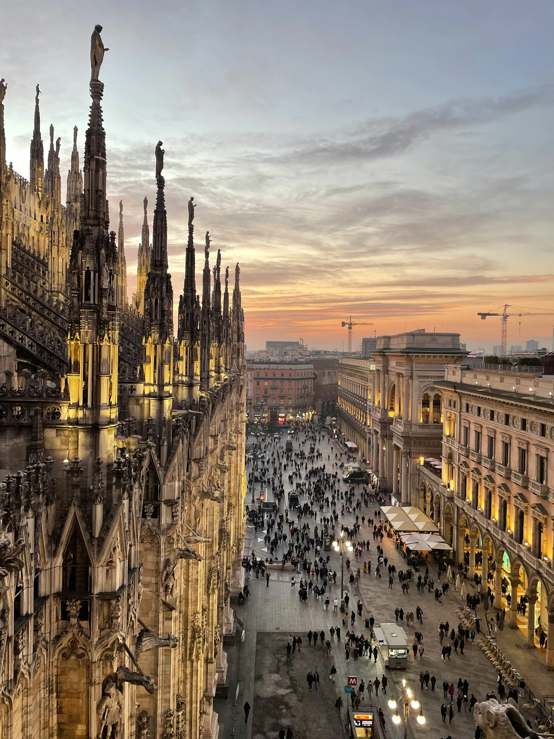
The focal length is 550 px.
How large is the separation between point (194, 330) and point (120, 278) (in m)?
39.4

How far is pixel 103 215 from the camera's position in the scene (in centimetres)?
970

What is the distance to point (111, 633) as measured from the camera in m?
8.77

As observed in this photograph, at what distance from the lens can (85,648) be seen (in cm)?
860

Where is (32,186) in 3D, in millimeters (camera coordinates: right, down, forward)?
(-18241, -13622, 41156)

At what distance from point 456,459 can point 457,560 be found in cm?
787

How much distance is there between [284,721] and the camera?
23.7 m

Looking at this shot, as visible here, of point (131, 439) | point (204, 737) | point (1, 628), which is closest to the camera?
point (1, 628)

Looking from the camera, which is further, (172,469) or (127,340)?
(127,340)

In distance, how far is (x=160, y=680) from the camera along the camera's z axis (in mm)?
13031

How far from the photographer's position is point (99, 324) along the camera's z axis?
943 cm

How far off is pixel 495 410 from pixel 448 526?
1413cm

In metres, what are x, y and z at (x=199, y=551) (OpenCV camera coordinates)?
(-2.73, 6.44, 19.56)

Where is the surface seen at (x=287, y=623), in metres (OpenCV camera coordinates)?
(0.64, 14.94, 32.56)

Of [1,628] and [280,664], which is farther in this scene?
[280,664]

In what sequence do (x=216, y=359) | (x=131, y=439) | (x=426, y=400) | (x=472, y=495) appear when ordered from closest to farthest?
(x=131, y=439) → (x=216, y=359) → (x=472, y=495) → (x=426, y=400)

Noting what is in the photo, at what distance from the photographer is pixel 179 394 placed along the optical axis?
65.5ft

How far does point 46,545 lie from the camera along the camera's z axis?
27.6 feet

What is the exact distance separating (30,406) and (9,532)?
2.93m

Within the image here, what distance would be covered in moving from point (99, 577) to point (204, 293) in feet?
65.8

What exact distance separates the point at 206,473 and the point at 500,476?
22.9 meters

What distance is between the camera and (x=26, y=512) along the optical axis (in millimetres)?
7711

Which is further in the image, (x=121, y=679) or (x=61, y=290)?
(x=61, y=290)
